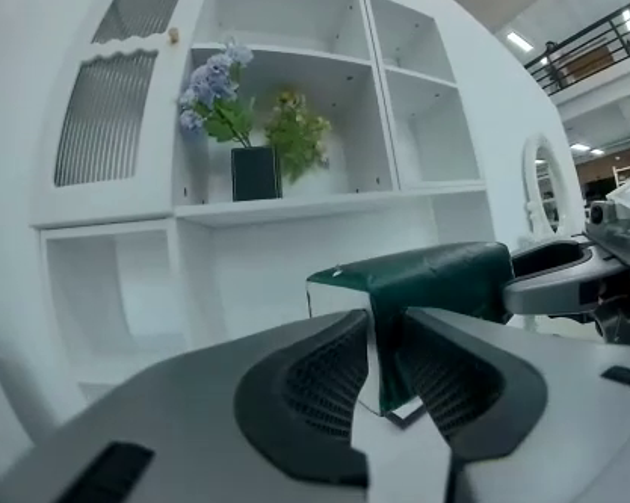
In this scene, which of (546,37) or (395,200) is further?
(546,37)

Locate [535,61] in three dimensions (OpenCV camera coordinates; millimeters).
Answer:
(3830, -3359, 1909)

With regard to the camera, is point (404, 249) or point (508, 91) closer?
point (404, 249)

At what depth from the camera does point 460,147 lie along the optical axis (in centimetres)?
51.2

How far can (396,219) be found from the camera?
2.262 ft

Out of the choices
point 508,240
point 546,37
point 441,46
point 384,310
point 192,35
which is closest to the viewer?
point 384,310

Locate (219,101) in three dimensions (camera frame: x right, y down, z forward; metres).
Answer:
(-0.178, -0.243, 0.343)

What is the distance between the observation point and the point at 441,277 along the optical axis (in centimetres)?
11.3

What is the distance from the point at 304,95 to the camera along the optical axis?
1.721ft

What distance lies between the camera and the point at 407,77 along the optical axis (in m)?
0.439

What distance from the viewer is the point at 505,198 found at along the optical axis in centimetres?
82.2

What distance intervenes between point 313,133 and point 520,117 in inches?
56.24

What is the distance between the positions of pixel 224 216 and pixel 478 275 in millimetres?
418

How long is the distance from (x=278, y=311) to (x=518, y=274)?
1.833 feet

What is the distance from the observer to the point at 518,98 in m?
0.896

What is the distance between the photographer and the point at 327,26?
544mm

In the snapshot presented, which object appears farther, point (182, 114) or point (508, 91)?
point (508, 91)

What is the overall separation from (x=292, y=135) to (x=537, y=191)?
1.276m

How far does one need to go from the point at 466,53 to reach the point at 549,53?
3.935 metres

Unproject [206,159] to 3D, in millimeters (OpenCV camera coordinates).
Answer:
(-278, -213, 536)

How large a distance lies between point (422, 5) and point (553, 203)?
1.589m

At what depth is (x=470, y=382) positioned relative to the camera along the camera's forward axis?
0.211 ft

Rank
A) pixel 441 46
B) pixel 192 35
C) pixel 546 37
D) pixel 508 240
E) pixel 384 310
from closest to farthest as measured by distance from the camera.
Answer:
pixel 384 310, pixel 192 35, pixel 441 46, pixel 508 240, pixel 546 37
